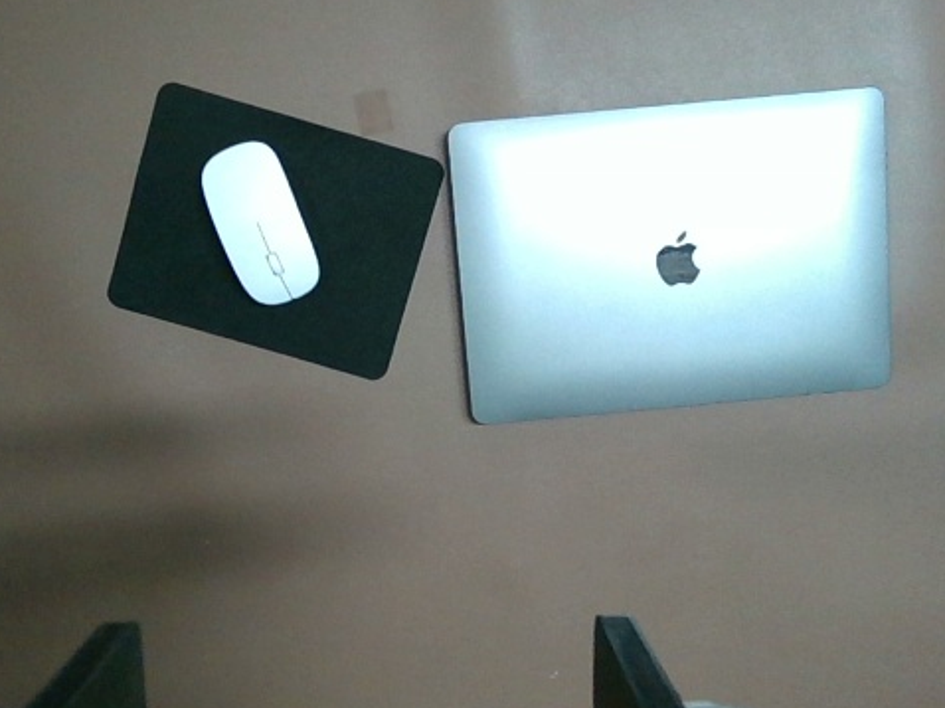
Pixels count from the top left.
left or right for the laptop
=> Right.
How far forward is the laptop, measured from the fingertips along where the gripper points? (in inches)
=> 15.0in.
